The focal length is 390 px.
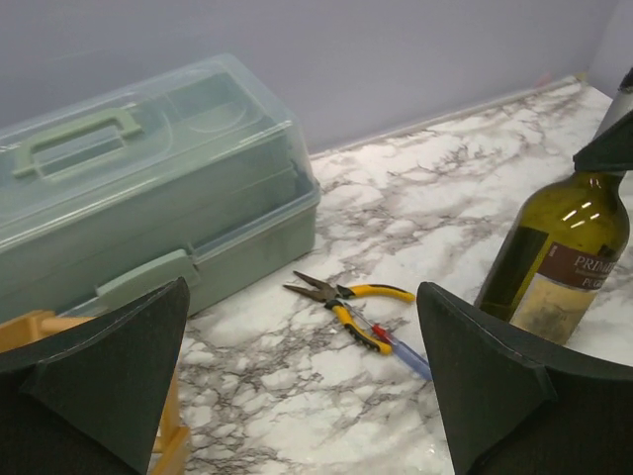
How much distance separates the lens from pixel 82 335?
0.302 feet

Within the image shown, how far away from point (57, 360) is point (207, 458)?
37.7cm

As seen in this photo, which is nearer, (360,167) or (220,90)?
(220,90)

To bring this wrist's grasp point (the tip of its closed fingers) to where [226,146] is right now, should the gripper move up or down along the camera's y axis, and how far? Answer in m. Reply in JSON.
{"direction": "up", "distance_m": 0.110}

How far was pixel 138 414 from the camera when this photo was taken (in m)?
0.11

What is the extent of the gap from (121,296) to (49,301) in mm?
63

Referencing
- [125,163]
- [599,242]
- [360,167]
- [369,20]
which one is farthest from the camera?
[360,167]

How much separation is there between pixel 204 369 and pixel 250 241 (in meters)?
0.16

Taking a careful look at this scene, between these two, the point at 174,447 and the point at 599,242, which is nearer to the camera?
the point at 599,242

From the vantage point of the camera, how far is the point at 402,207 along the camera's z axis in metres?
0.58

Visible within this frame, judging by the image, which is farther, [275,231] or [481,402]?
[275,231]

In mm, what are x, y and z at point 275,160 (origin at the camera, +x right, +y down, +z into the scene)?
(-46, -85, 404)

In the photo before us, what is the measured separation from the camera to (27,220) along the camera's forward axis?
0.33 meters

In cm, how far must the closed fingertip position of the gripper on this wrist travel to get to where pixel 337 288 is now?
34.5

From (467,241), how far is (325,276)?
7.92 inches

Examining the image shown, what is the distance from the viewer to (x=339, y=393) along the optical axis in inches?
16.56

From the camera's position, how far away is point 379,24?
552 mm

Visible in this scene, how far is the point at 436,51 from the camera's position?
61.9cm

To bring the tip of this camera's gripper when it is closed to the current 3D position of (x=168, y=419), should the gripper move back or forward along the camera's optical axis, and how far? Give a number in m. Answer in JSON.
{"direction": "forward", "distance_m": 0.164}

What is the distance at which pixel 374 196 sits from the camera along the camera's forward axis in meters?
0.60

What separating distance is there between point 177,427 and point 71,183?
0.24 meters

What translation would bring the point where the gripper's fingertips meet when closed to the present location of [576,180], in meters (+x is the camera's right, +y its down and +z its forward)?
(0.190, -0.063, 0.126)

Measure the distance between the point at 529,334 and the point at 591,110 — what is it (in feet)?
2.58

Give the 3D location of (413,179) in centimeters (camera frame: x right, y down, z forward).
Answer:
(15.0, -10.0, 61.6)

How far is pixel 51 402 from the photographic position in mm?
74

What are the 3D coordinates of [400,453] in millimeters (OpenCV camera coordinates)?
(79, 209, 381)

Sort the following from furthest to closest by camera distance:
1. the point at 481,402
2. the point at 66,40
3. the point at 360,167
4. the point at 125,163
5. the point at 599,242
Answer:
the point at 360,167, the point at 66,40, the point at 125,163, the point at 599,242, the point at 481,402
